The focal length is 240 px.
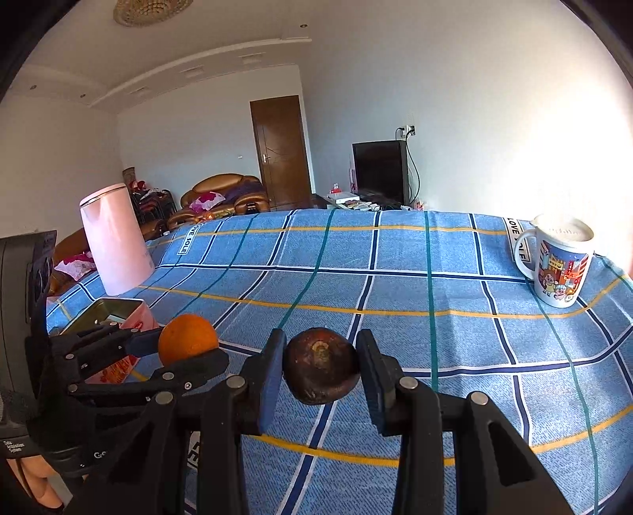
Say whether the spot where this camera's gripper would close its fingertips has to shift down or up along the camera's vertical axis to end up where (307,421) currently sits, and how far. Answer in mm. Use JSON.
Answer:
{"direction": "down", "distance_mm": 71}

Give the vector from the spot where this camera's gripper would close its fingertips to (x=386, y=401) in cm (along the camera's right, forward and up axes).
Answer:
(2.1, -6.0, -0.5)

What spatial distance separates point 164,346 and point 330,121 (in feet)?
10.865

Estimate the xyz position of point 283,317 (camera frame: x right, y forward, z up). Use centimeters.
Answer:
(-4.1, 26.7, -5.0)

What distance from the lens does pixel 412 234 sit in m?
0.335

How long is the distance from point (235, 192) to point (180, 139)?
1661mm

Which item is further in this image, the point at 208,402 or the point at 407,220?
the point at 407,220

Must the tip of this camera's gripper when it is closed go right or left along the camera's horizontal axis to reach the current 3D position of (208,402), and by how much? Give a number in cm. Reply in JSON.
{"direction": "left", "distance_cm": 3.7}

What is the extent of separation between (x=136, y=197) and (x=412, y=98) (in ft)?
13.426

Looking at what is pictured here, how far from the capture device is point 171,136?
3185 millimetres

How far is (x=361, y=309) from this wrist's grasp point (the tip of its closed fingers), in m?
0.138

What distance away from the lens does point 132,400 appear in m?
0.080

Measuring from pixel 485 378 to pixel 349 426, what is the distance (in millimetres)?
114

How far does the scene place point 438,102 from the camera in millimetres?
1029

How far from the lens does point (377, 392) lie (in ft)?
0.243

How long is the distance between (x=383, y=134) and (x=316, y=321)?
6.435 ft

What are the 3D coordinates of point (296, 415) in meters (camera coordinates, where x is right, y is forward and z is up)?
(-0.017, 0.159, -0.106)

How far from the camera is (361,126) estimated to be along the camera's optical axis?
6.645 ft

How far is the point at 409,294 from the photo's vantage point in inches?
10.63

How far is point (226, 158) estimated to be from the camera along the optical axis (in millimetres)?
3692

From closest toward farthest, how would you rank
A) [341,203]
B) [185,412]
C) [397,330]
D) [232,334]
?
[185,412]
[397,330]
[232,334]
[341,203]

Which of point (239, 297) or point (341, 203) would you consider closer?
point (239, 297)

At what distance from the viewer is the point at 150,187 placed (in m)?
3.428

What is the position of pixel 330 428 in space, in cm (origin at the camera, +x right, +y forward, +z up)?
(0.8, 14.6, -10.9)

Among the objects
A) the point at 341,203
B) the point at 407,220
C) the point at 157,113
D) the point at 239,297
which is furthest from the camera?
the point at 157,113

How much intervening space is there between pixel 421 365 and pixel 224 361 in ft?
0.502

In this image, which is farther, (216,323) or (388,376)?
(216,323)
